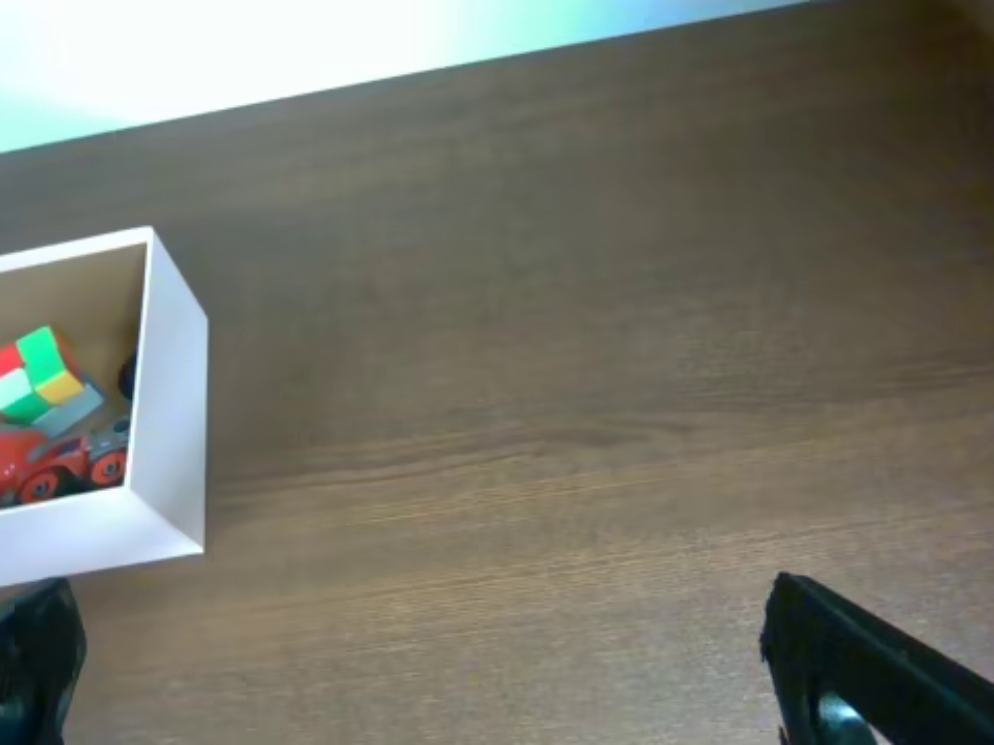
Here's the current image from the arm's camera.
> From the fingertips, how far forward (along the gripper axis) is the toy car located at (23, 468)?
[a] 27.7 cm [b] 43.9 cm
[a] 27.7 cm
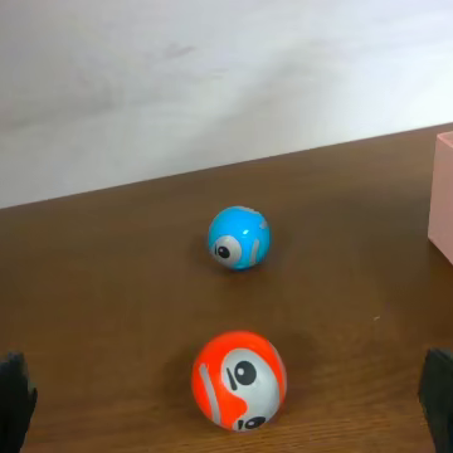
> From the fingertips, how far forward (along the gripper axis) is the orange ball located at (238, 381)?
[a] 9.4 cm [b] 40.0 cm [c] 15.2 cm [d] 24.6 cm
[a] 9.4 cm
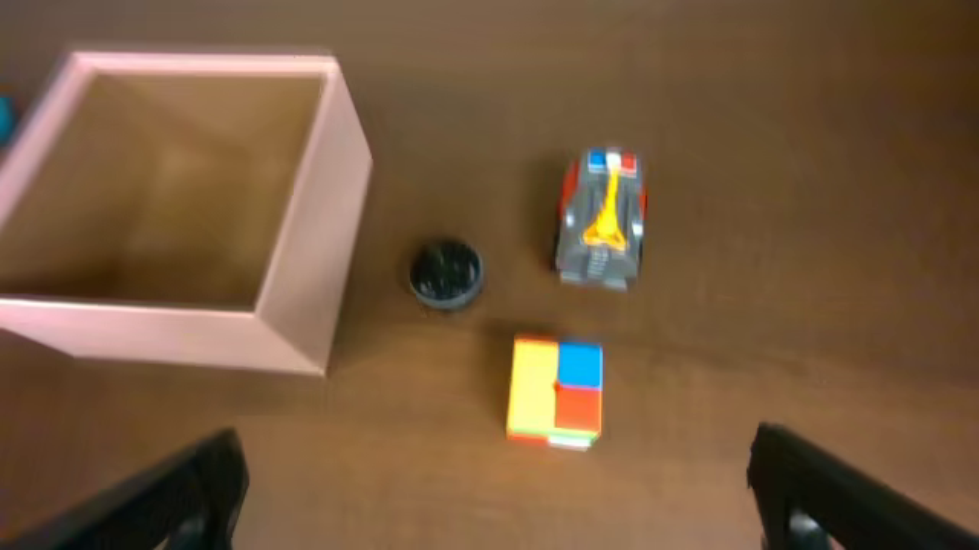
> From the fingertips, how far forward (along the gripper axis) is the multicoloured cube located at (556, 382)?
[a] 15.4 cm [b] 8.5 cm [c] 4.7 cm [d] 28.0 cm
[a] 15.4 cm
